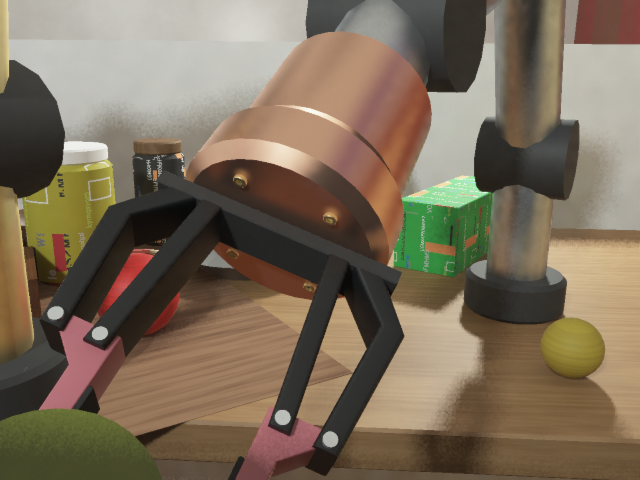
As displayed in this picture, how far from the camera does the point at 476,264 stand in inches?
22.90

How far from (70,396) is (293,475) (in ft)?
3.580

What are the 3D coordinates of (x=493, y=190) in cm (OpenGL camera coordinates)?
(15.3, 4.4, -54.0)

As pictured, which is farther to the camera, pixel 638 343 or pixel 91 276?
pixel 638 343

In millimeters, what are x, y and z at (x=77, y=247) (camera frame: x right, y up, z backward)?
(-238, -7, -599)

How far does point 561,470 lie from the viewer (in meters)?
0.372

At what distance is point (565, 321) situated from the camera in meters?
0.432

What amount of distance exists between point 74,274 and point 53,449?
3.36 inches

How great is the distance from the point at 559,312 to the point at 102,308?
38.5 cm

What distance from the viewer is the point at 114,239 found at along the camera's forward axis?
203 mm

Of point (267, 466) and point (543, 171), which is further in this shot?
point (543, 171)

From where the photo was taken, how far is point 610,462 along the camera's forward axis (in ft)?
1.209

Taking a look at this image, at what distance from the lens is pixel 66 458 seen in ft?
0.381

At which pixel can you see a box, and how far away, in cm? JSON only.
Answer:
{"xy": [444, 228], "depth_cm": 64.5}

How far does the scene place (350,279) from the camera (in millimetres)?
219

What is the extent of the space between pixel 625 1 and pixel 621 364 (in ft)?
13.309

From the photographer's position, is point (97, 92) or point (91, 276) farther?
point (97, 92)

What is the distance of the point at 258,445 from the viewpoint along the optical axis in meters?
0.173
